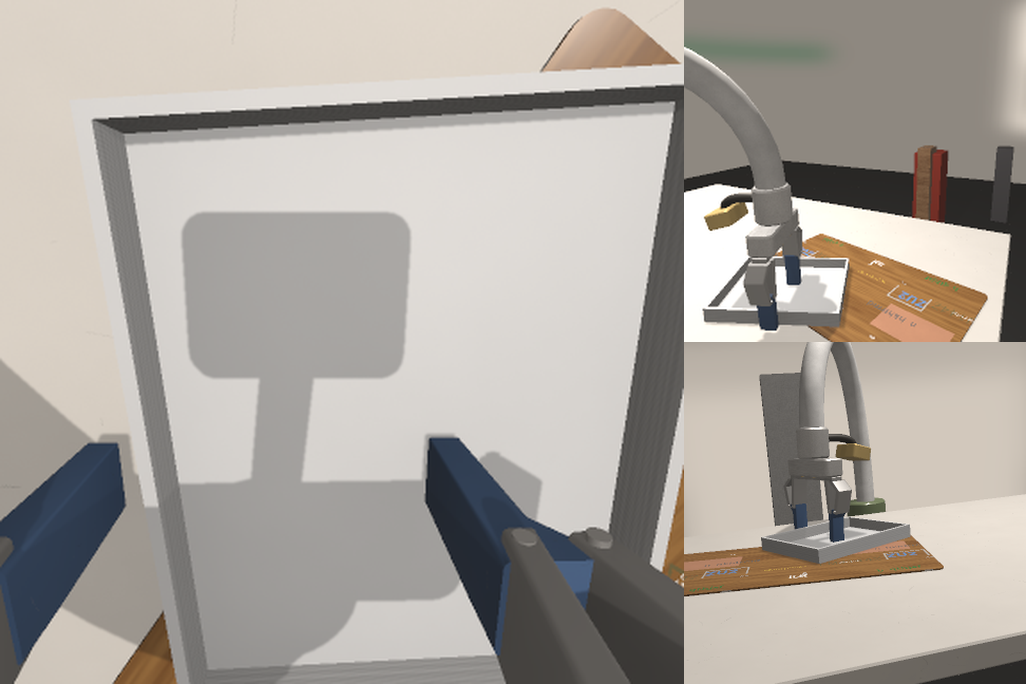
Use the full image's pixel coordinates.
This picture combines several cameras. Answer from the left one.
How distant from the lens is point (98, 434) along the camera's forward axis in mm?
141

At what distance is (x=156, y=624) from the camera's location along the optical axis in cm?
16.1

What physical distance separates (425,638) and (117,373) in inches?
5.82

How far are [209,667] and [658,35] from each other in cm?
24.9

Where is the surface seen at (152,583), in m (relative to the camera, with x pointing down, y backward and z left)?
(0.090, -0.159, 0.071)

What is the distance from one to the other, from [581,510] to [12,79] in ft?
0.713

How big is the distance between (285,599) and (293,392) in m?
0.081

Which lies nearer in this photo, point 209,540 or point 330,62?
point 330,62

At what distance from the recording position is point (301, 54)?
117 mm

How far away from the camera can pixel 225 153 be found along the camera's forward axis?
11.7 centimetres

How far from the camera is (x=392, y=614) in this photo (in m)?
0.164

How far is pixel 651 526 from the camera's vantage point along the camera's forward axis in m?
0.141

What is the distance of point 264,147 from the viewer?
117mm

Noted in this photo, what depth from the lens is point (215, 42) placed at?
0.373 ft

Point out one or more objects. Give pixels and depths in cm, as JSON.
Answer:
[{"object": "tray", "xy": [399, 330], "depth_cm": 13.4}]

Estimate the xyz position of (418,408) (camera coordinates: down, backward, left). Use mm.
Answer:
(21, -142, -23)
